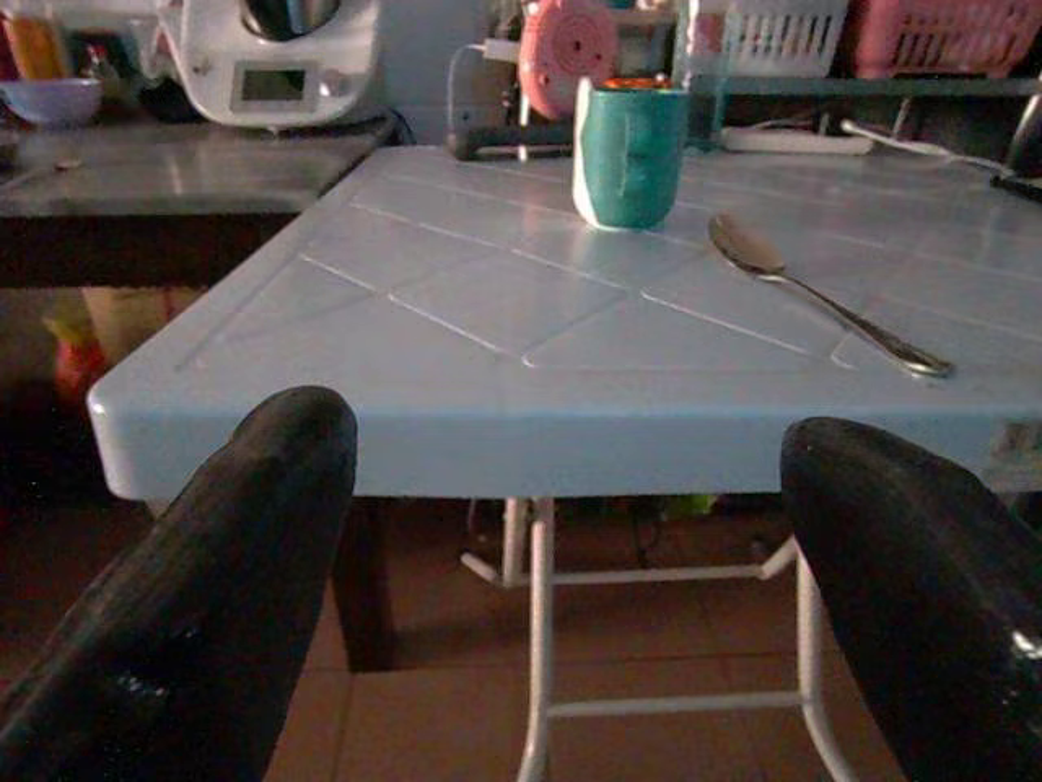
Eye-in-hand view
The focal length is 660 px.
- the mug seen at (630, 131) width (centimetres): 7
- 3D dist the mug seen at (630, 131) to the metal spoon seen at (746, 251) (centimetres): 11
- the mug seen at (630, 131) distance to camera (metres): 0.43
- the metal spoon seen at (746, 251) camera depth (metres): 0.39
